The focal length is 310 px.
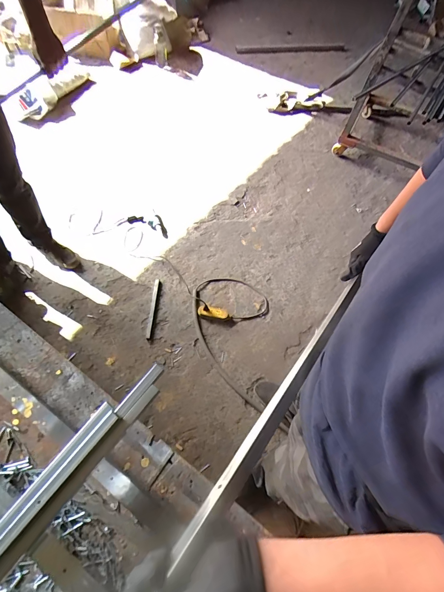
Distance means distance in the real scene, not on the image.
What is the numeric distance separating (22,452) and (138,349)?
831 mm

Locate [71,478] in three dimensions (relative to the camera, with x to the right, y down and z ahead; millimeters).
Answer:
(-265, 321, 547)

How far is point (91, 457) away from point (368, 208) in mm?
2219

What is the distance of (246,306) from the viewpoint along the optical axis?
1.660 metres

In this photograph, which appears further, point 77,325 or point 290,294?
point 290,294

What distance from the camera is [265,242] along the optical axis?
1884 millimetres

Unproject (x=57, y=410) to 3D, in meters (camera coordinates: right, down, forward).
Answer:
(-0.378, 0.263, 0.711)

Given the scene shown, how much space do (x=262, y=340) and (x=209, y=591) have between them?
1.340m

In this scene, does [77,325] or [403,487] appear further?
[77,325]

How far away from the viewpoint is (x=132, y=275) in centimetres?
197.6

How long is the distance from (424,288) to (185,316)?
1.380 metres

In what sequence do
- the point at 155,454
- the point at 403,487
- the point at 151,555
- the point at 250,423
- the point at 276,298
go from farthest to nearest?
the point at 276,298 → the point at 250,423 → the point at 155,454 → the point at 403,487 → the point at 151,555

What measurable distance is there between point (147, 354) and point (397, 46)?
8.417ft

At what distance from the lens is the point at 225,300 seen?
165.6cm

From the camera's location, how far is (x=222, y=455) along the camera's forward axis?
132.1 centimetres

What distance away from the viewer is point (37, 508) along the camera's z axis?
20.05 inches

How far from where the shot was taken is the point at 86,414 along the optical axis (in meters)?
0.716

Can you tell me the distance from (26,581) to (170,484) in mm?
295

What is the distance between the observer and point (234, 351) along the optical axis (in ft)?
5.033

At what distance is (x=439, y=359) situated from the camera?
23.8 cm

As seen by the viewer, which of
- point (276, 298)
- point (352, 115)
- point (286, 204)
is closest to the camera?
point (276, 298)

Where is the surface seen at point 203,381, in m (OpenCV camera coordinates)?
(-0.087, 0.398, 1.444)
